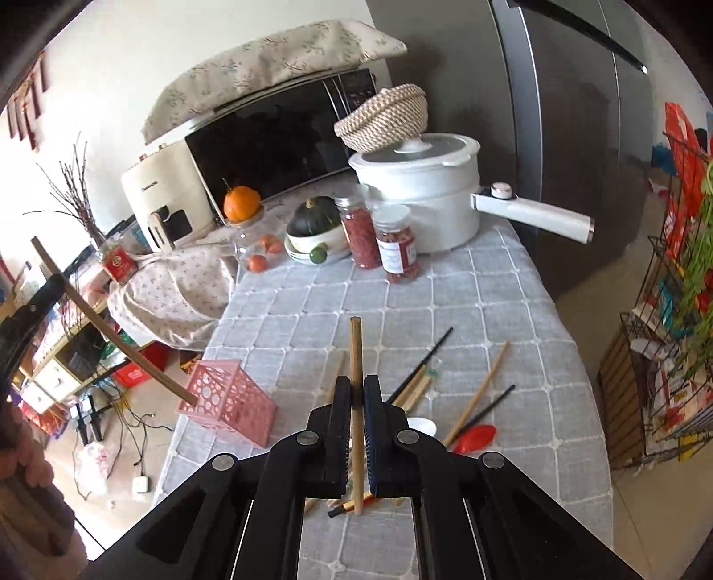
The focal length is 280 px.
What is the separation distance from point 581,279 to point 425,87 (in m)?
0.75

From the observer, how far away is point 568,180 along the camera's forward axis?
0.41m

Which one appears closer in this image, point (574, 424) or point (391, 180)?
point (574, 424)

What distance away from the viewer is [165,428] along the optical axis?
73.3 centimetres

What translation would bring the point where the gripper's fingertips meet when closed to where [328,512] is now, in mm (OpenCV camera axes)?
(-32, 169, 99)

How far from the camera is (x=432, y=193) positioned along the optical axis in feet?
1.24

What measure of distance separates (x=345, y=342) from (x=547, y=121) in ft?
1.75

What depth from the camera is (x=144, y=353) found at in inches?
33.25

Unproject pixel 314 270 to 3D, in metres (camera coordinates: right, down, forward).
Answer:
(-0.086, -0.085, 0.535)

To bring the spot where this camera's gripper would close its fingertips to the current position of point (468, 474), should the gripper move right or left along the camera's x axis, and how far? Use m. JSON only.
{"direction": "right", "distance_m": 0.031}

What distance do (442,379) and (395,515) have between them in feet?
0.55

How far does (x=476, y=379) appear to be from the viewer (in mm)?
300

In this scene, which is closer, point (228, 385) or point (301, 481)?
point (301, 481)

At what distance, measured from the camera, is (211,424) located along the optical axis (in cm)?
25.8

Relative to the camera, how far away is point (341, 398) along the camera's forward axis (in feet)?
0.35

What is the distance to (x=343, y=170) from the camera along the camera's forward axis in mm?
608

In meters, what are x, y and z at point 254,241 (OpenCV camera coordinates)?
(-0.230, -0.160, 0.563)

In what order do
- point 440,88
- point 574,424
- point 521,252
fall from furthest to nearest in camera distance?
1. point 440,88
2. point 521,252
3. point 574,424

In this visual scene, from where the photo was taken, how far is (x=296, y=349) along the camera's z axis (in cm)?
40.9

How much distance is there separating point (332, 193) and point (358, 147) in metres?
0.24

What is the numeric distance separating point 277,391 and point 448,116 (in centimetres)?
73.0

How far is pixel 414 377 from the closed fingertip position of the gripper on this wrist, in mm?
213

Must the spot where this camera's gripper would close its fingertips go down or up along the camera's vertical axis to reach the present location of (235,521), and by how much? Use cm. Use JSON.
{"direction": "down", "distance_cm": 2.1}

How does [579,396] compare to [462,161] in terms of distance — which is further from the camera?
[462,161]

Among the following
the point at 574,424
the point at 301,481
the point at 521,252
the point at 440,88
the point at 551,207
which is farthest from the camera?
the point at 440,88

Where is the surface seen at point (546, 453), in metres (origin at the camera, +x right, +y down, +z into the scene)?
(0.195, 0.145, 0.209)

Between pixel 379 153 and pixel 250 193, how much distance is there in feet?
0.88
